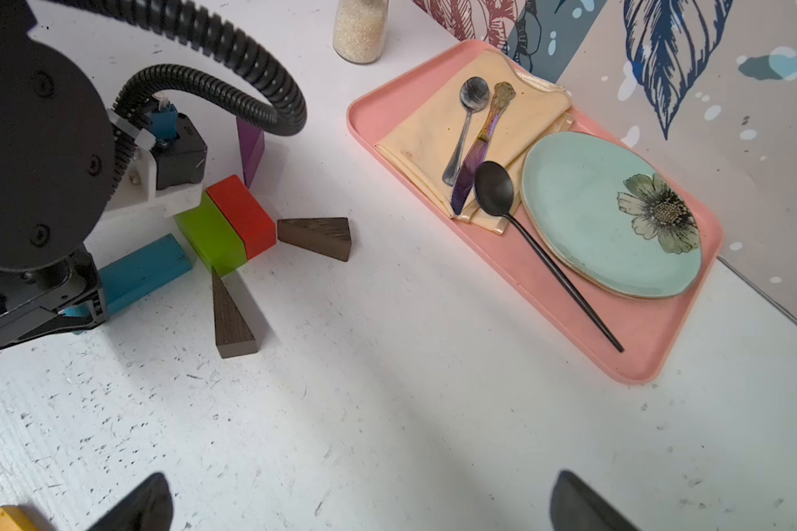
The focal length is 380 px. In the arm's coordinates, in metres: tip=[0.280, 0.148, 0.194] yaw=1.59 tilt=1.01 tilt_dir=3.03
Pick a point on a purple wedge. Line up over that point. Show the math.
Purple wedge: pixel (250, 151)
Spot straight below the gripper: (307, 505)
Error right in the picture ≈ -0.075 m
Error up in the picture ≈ 0.257 m
Picture right, in the arm's axes = (cos(yaw), sin(yaw)) = (cos(1.59), sin(1.59)) = (-0.019, 1.000)
Picture up, in the arm's axes = (-sin(yaw), cos(yaw)) = (-1.000, -0.019)
Move = error right * picture right + error up * picture up = -0.075 * (-0.019, 1.000) + 0.257 * (-1.000, -0.019) = (-0.256, -0.080) m
Goal = tip + move = (0.280, 0.148) + (-0.256, -0.080) = (0.024, 0.068) m
Distance to move = sqrt((-0.256)^2 + (-0.080)^2) = 0.268 m
Already lined up (within 0.02 m)? 0.268 >= 0.02, so no
